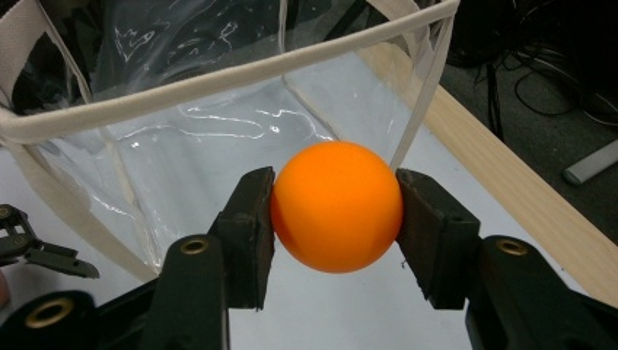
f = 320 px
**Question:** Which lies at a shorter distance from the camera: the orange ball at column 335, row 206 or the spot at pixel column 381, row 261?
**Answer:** The orange ball at column 335, row 206.

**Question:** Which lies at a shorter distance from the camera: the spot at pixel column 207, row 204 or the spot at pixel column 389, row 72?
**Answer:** The spot at pixel column 207, row 204.

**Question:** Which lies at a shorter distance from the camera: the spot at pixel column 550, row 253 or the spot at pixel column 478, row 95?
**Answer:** The spot at pixel column 550, row 253.

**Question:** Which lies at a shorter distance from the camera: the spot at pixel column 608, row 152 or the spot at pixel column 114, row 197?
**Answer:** The spot at pixel column 114, row 197.

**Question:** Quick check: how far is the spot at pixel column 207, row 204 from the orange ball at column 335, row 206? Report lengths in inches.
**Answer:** 10.9 inches.

